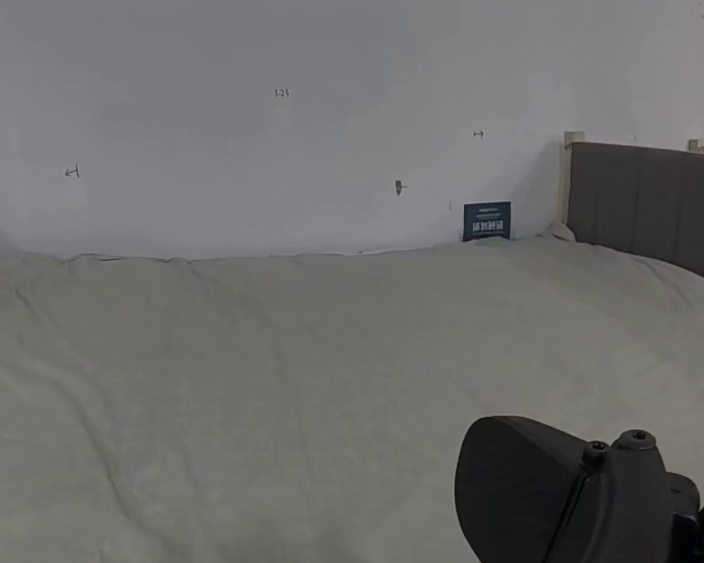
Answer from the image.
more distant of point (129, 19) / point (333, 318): Point (129, 19).
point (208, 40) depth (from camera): 1010 mm.
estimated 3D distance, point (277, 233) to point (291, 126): 308 mm.
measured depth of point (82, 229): 1101 mm.
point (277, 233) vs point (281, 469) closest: Point (281, 469).
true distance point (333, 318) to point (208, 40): 832 mm.
